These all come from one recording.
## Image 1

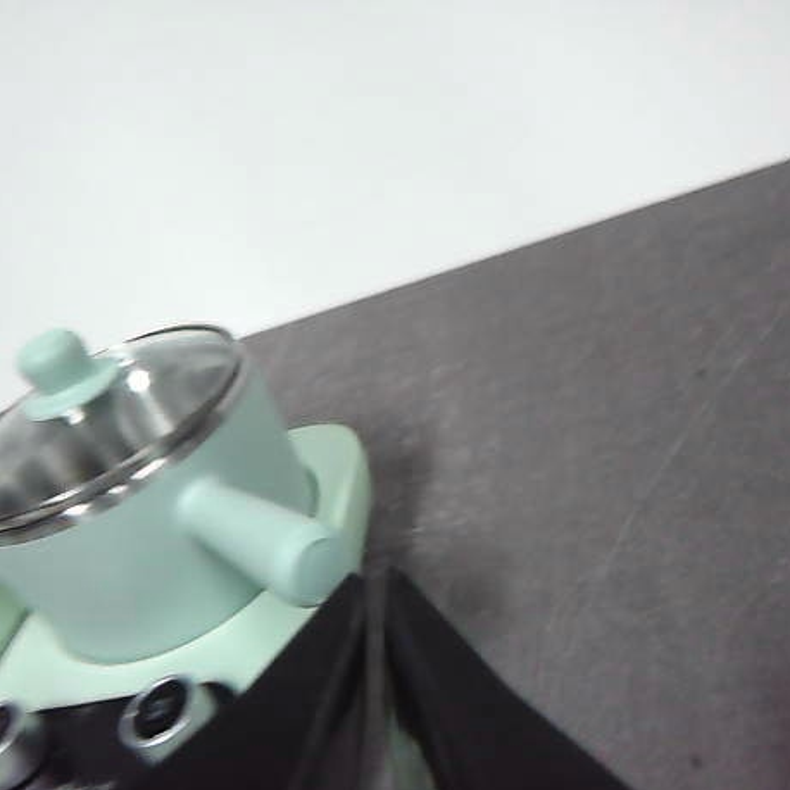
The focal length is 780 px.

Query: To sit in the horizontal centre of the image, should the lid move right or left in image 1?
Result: right
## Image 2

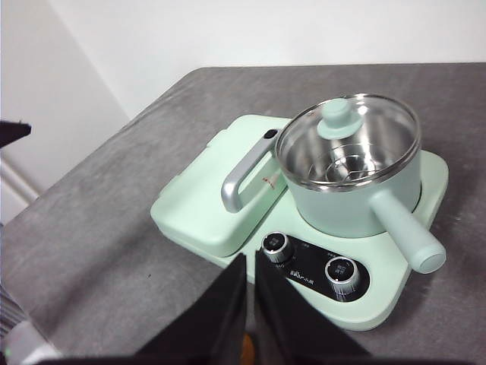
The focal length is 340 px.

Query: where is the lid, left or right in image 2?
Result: right
